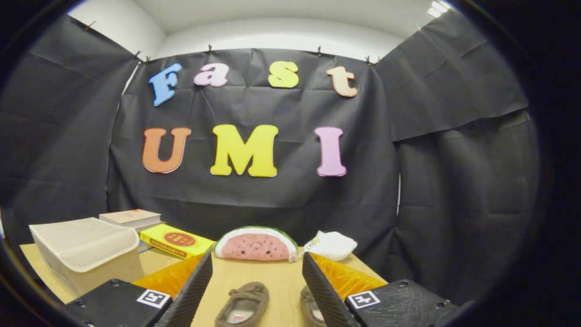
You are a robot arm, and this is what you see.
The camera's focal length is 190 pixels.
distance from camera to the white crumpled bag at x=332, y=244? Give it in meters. 0.597 m from the camera.
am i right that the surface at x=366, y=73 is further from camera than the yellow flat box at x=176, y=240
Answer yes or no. Yes.
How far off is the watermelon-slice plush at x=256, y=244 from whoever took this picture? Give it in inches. Somewhere near 23.2 in.
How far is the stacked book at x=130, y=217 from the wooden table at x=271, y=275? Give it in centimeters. ~64.9 cm
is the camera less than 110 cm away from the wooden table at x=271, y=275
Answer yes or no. Yes.
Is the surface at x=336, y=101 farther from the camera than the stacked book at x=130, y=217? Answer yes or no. Yes.
